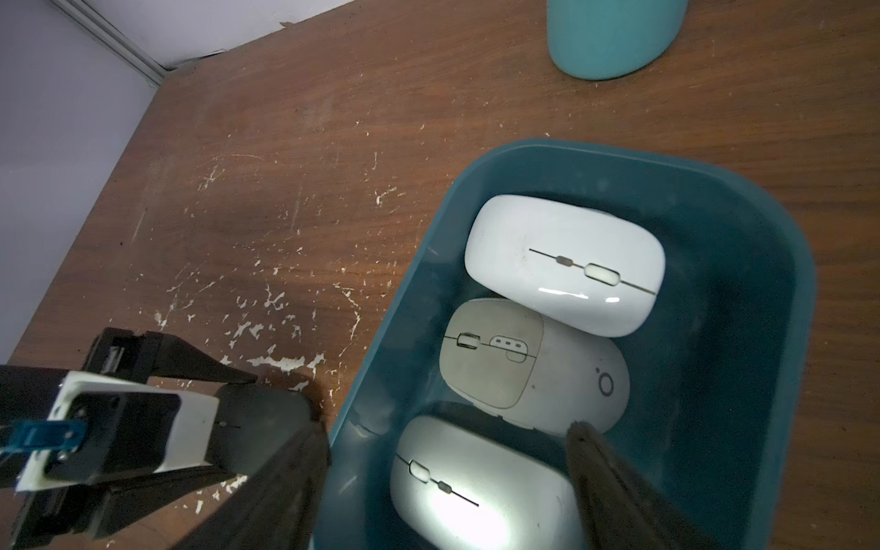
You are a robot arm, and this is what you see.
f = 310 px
Say whether the matte teal vase appears up or down from the smooth white mouse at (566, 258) in the image.
1) down 2) up
=> 2
gripper needs to line up with the smooth white mouse. which way should it move sideways, left or right?
1) right 2) left
=> 1
right or left: which way should the matte teal vase be moved, in this photo, to come into line with the gripper?
1) left 2) right
=> 1
